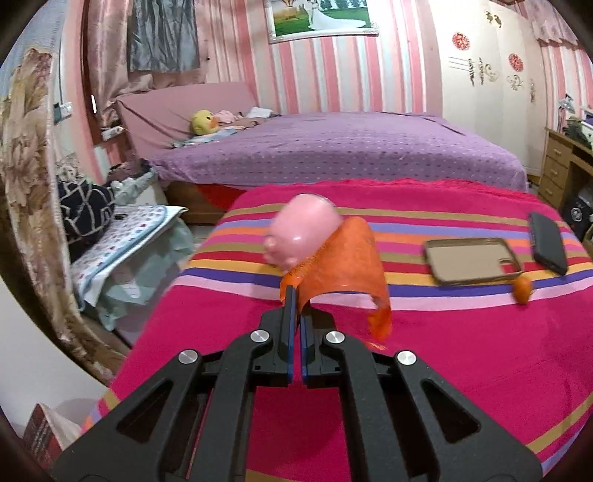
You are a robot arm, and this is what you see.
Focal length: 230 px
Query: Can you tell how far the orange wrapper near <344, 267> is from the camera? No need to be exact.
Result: Approximately 113 millimetres.
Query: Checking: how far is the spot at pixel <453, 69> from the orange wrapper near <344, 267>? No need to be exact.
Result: Approximately 2521 millimetres.
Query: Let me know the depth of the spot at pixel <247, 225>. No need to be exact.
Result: Approximately 349 millimetres.
